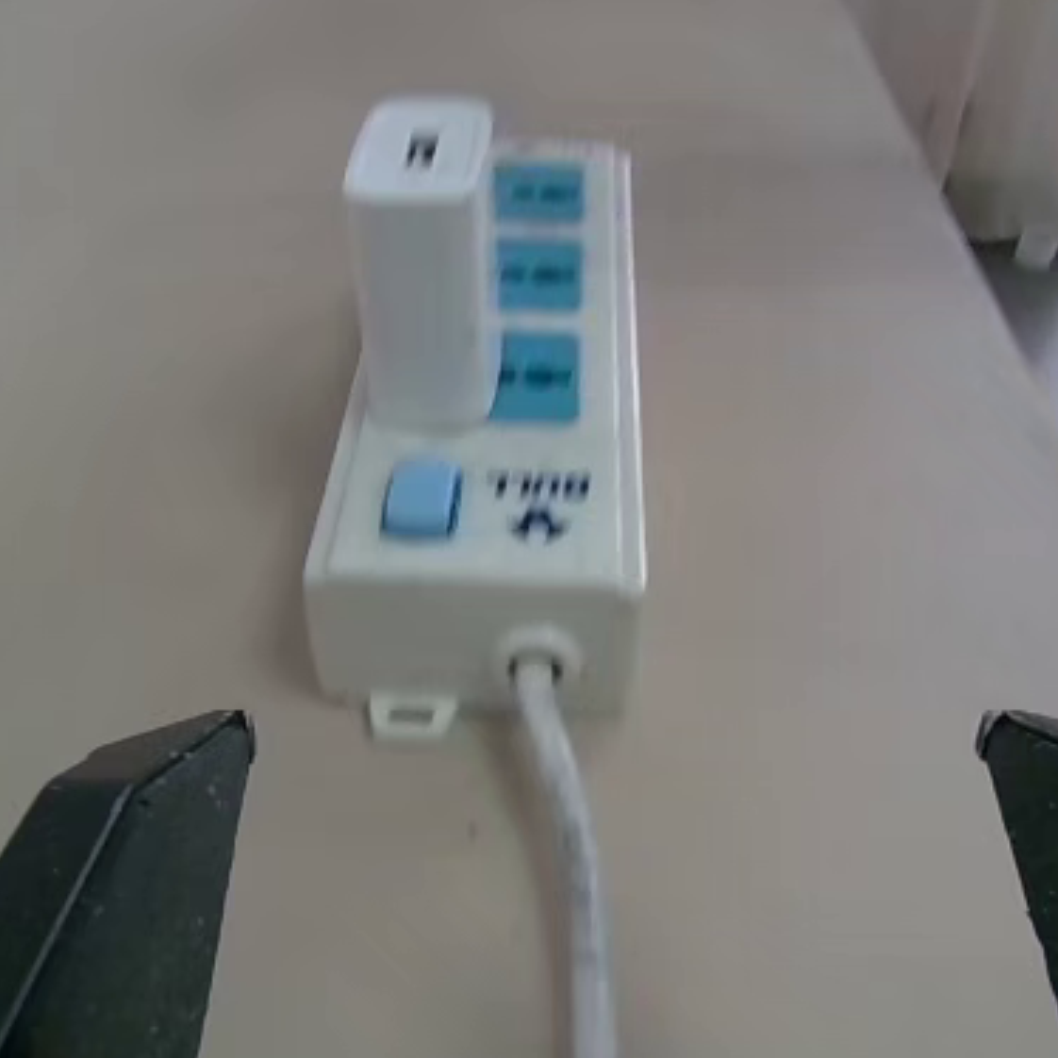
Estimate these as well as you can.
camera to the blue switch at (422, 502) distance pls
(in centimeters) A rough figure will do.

19

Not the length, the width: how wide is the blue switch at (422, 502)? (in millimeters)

12

